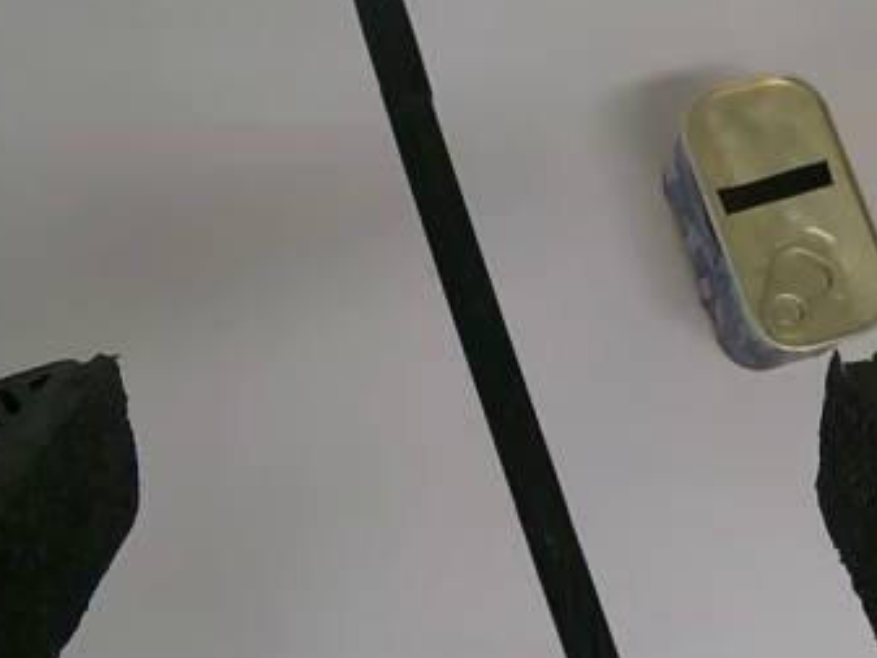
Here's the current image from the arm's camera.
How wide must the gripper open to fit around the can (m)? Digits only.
0.065
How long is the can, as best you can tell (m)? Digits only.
0.102
